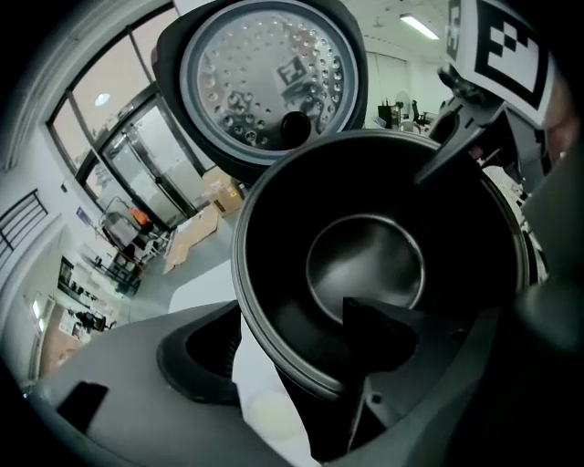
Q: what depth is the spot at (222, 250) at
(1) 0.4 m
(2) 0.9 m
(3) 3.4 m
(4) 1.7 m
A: (4) 1.7 m
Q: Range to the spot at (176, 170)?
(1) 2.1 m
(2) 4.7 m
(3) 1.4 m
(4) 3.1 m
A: (1) 2.1 m
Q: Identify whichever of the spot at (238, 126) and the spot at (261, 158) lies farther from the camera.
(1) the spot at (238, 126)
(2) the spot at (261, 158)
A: (2) the spot at (261, 158)
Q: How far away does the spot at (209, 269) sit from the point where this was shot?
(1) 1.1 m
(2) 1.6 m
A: (2) 1.6 m
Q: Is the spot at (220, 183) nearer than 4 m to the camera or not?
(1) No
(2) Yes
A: (2) Yes
